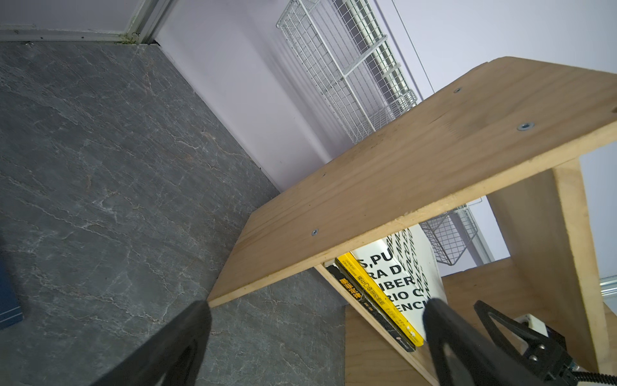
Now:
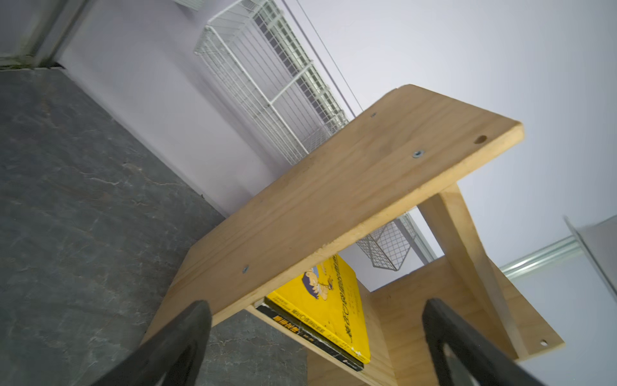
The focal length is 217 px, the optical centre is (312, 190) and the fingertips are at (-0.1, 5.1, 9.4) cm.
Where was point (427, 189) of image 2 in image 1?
[540, 162]
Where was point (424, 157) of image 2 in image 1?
[536, 130]
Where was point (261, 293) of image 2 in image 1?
[333, 254]
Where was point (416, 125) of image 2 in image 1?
[521, 97]
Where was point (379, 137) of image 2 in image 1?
[468, 112]
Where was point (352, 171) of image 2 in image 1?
[435, 145]
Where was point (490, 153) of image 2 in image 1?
out of view
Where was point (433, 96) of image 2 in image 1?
[544, 66]
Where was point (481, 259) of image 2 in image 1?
[587, 252]
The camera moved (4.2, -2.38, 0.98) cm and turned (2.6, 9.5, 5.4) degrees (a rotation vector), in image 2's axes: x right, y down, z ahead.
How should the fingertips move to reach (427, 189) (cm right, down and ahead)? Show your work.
Match in image 1: (540, 162)
Lens distortion: small
Corrected for the turn = (540, 162) rotated by (-2.6, -9.5, -5.4) degrees = (471, 158)
Shift in x = 471 − 427 = 44 px
Pixels from centre = 471 − 312 = 159 px
Depth = (focal length × move right − pixels from centre × move ahead) / shift = (217 × 4.2 − 159 × 0.98) / 44 = (911.4 − 155.82) / 44 = 755.58 / 44 = 17.2 cm
Right of the camera = (x − centre x) × depth / focal length = (427 − 312) × 17.2 / 217 = 9.1 cm
Down from the camera = (y − centre y) × depth / focal length = (189 − 190) × 17.2 / 217 = -0.1 cm
Offset = (right, down, depth) − fingertips = (9.1, -0.1, 17.2) − (-0.1, 5.1, 9.4) = (9.2, -5.2, 7.8) cm
Is that point where the fingertips would close? no
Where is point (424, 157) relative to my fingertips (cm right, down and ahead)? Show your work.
Match in image 1: (536, 130)
Lens distortion: small
Corrected for the turn = (536, 130) rotated by (-2.6, -9.5, -5.4) degrees = (465, 131)
Shift in x = 465 − 424 = 41 px
Pixels from centre = 465 − 312 = 153 px
Depth = (focal length × move right − pixels from centre × move ahead) / shift = (217 × 4.2 − 153 × 0.98) / 41 = (911.4 − 149.94) / 41 = 761.46 / 41 = 18.6 cm
Right of the camera ≈ 9.6 cm
Down from the camera ≈ -2.6 cm
Offset = (right, down, depth) − fingertips = (9.6, -2.6, 18.6) − (-0.1, 5.1, 9.4) = (9.7, -7.7, 9.2) cm
Is that point where the fingertips would close? no
